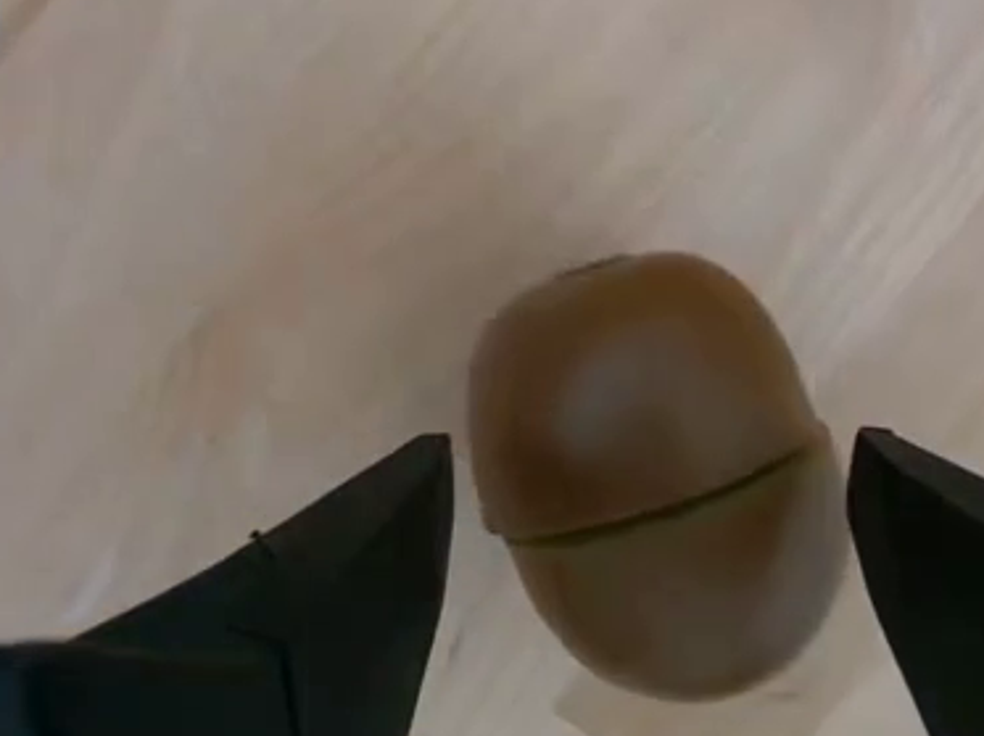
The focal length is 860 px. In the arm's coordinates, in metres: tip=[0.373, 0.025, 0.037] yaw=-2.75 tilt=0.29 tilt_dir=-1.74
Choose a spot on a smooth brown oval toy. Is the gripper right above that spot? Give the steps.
Smooth brown oval toy: at (658, 478)
Spot straight below the gripper: (643, 467)
Gap right in the image ≈ 0.001 m
Gap up in the image ≈ -0.002 m
Image right, in the arm's axes = (cos(yaw), sin(yaw)) = (cos(-2.75), sin(-2.75)) = (-0.924, -0.382)
Image up, in the arm's axes = (-sin(yaw), cos(yaw)) = (0.382, -0.924)
Move = gap right × image right + gap up × image up = 0.001 × (-0.924, -0.382) + (-0.002) × (0.382, -0.924) = (-0.002, 0.001) m
Goal = tip + move = (0.373, 0.025) + (-0.002, 0.001) = (0.371, 0.026) m
Distance to move = √((-0.002)² + 0.001²) = 0.002 m
Lined up (within 0.02 m)? 0.002 < 0.02, so yes
